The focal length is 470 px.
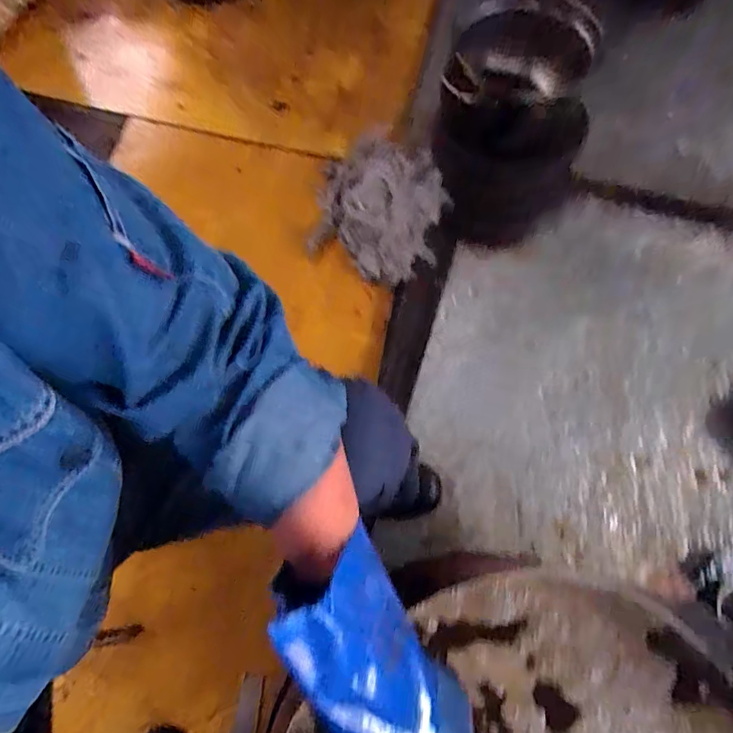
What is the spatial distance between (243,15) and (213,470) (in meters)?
1.360

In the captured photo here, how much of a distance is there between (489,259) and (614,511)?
519 millimetres

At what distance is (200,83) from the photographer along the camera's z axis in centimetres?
124.4

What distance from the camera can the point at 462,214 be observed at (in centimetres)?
95.4

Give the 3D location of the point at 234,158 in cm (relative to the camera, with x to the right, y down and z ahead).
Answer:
(-29.4, -45.1, 106.0)

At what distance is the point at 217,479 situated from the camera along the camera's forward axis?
11.50 inches

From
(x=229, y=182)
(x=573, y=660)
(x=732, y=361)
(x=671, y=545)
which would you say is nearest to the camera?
(x=573, y=660)

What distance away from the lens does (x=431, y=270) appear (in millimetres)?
952

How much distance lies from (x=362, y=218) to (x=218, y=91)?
2.009 feet

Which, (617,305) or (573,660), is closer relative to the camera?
(573,660)

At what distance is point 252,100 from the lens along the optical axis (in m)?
1.122

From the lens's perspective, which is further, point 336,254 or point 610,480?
point 336,254

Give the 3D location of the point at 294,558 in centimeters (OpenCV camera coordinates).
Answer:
(-4.7, 12.4, 28.6)

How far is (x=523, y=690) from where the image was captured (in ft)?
1.532

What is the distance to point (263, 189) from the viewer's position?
1.044m

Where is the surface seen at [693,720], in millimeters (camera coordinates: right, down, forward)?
(331, 361, 466)

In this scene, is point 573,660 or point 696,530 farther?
point 696,530

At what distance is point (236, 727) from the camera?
0.703m

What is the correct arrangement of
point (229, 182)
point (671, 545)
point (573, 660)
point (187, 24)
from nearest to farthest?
point (573, 660)
point (671, 545)
point (229, 182)
point (187, 24)

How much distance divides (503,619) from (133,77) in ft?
4.354

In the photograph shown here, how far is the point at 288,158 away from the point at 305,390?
959 mm

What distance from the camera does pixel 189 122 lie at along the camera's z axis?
1.108 m

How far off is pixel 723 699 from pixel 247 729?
2.158ft
